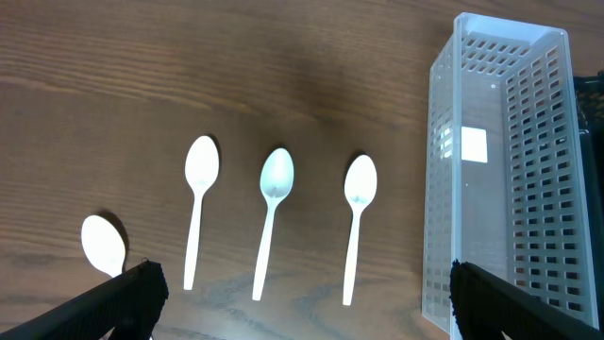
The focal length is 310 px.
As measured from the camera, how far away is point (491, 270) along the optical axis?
0.353 m

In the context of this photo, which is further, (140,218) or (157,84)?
(157,84)

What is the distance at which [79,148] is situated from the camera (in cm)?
35.3

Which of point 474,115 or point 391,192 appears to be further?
point 474,115

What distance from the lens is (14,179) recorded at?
339 millimetres

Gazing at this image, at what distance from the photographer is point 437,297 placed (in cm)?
30.5

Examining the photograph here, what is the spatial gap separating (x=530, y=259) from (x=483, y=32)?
0.846 feet

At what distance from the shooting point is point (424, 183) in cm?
37.4

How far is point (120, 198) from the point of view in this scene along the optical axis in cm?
34.3

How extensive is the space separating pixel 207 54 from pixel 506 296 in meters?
0.410

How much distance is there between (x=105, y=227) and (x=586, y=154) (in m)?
0.577

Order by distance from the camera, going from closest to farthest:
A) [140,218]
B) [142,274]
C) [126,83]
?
1. [142,274]
2. [140,218]
3. [126,83]

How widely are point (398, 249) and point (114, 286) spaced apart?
0.325 metres

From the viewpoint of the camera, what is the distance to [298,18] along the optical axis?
1.375ft

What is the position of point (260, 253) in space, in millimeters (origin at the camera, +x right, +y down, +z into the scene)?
(-48, 92, 340)

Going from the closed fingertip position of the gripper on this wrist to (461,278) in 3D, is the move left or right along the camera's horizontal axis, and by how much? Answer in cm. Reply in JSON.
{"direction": "right", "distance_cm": 4.7}

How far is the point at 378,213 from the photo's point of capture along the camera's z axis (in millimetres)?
361

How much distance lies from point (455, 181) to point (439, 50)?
0.753 ft

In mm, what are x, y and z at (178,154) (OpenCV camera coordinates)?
(-148, -19, 360)

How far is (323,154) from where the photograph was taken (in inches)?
14.72

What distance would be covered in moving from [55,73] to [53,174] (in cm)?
12.9

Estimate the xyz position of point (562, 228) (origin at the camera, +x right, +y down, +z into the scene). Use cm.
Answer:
(25.3, 5.7, 29.7)

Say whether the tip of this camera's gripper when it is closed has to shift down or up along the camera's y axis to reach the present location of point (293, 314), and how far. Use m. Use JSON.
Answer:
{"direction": "down", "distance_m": 0.120}

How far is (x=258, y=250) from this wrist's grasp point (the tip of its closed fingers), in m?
0.257

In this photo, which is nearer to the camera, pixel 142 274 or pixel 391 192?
pixel 142 274

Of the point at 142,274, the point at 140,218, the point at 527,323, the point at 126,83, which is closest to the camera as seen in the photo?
the point at 527,323

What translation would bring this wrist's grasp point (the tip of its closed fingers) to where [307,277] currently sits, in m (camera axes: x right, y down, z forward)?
(0.004, 0.084, 0.243)
